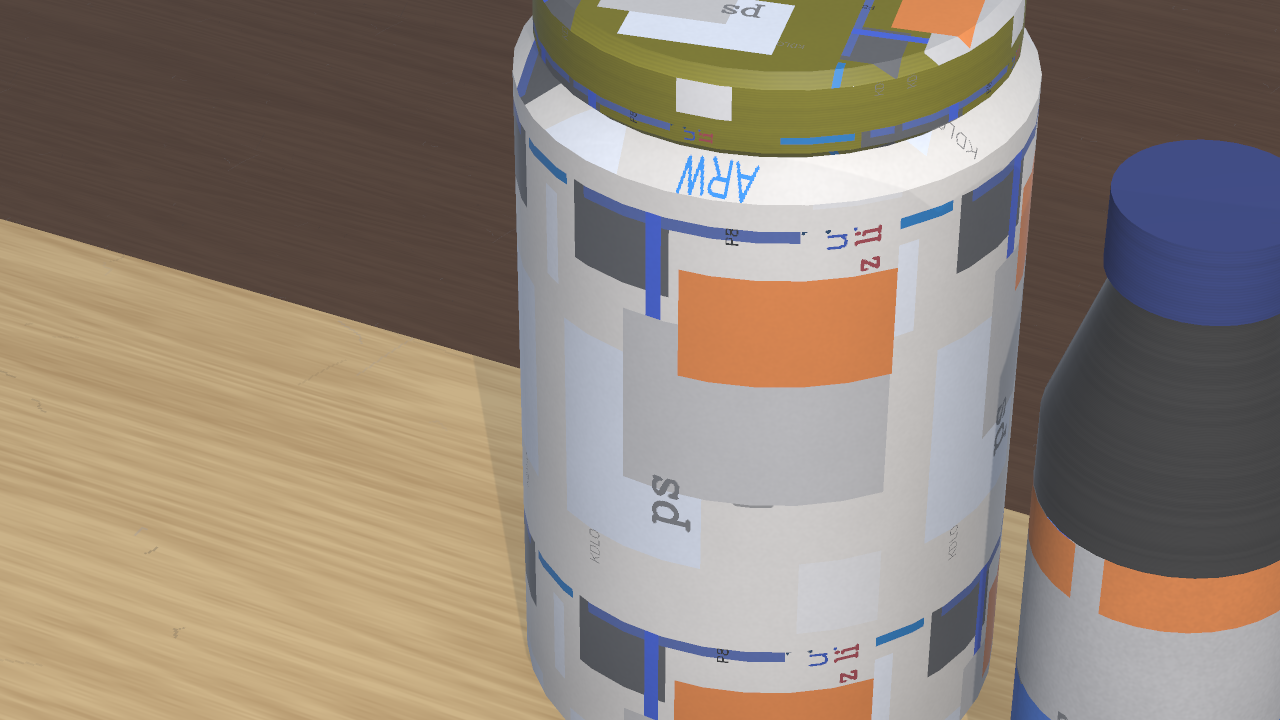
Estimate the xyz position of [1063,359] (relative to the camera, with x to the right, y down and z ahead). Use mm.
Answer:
(65, 0, 488)

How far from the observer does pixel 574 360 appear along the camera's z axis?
0.513 m

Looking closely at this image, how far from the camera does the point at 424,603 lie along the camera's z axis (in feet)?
1.961

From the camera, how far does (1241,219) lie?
0.460m

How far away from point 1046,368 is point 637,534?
1.589 meters

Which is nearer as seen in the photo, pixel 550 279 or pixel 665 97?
pixel 665 97

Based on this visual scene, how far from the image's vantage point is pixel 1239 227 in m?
0.458

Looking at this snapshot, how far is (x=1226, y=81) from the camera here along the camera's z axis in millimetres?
2386

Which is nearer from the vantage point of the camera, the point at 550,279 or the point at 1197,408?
the point at 1197,408

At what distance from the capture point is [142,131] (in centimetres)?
232.6

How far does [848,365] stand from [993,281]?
0.029 metres

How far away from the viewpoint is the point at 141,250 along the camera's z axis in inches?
86.63

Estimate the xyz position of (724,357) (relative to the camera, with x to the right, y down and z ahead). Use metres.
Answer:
(0.013, 0.000, 0.495)

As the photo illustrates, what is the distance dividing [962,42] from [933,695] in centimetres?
12.8

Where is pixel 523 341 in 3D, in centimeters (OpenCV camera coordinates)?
(-1.9, -0.3, 53.4)

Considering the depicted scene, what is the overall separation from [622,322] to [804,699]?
7.9 centimetres

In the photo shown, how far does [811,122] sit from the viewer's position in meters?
0.473

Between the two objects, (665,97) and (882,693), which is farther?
(882,693)

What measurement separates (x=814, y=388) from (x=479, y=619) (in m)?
0.120

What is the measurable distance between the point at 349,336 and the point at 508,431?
48 mm

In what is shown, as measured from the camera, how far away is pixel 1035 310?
214.3 cm
